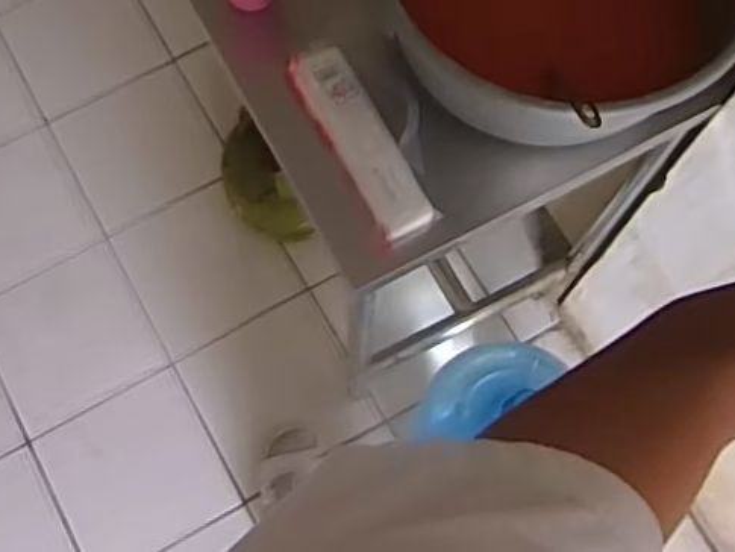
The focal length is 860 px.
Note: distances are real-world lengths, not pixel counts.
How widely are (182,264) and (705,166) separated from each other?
1.204 metres

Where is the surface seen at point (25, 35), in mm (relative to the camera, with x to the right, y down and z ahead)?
(-765, -537, 1908)

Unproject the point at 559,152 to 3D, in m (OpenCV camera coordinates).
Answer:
(0.206, -0.132, 0.926)

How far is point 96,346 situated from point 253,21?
35.66 inches

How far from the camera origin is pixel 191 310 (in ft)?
6.306

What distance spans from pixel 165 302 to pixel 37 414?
0.370 m

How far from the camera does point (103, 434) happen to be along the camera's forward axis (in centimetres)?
166.7

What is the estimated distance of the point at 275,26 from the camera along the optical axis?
3.187 feet

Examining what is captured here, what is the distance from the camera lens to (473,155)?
92.6 centimetres

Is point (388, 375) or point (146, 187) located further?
point (146, 187)

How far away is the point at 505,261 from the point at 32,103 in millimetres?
1072

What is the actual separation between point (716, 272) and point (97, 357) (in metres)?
1.125

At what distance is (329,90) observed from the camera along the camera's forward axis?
0.904m

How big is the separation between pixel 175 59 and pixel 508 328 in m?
0.938

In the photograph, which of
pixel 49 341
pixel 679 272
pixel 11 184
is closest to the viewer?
pixel 679 272

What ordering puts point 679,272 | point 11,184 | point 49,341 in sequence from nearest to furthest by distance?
point 679,272 → point 49,341 → point 11,184

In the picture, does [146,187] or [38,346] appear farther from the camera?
[146,187]

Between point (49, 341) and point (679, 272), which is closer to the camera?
point (679, 272)

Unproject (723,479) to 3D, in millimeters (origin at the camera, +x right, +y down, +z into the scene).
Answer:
(591, 338, 1439)

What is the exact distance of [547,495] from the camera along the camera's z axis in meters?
0.282

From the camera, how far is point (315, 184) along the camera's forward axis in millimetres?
911

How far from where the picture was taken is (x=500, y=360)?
1.318 m

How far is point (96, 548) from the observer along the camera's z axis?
1.644 m
